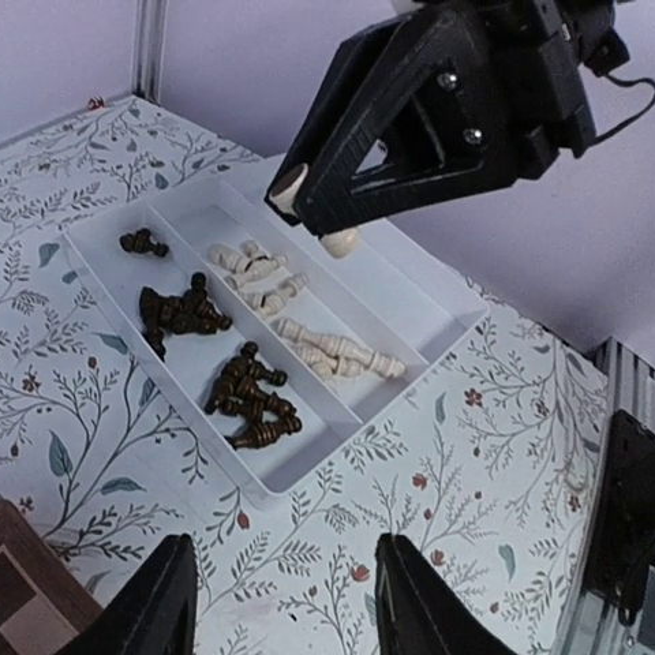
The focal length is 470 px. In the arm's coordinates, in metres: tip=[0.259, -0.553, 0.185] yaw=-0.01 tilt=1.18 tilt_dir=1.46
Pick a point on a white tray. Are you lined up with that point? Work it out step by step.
White tray: pixel (388, 296)
Going straight down, the gripper lands at: (214, 615)
Gap right in the image ≈ 0.133 m
Gap up in the image ≈ 0.267 m
Image right, in the arm's axes = (cos(yaw), sin(yaw)) = (cos(-0.01), sin(-0.01)) = (1.000, -0.010)
Image up, in the arm's axes = (-sin(yaw), cos(yaw)) = (0.010, 1.000)
Move = gap right × image right + gap up × image up = 0.133 × (1.000, -0.010) + 0.267 × (0.010, 1.000) = (0.136, 0.266) m
Goal = tip + move = (0.259, -0.553) + (0.136, 0.266) = (0.395, -0.287) m
Distance to move = √(0.136² + 0.266²) = 0.299 m
Lined up (within 0.02 m)? 0.299 ≥ 0.02, so no
